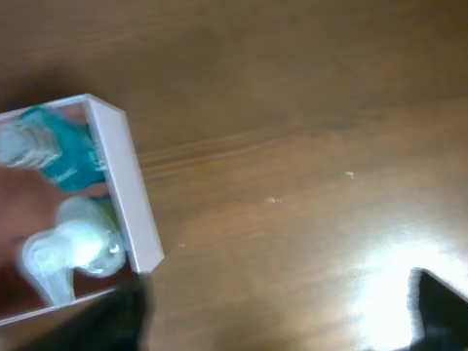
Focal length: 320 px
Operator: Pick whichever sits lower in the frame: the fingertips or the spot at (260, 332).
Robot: the spot at (260, 332)
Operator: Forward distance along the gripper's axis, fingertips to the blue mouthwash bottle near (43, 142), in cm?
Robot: 15.0 cm
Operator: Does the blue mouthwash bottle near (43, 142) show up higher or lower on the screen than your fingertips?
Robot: higher
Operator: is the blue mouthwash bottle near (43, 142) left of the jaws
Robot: yes
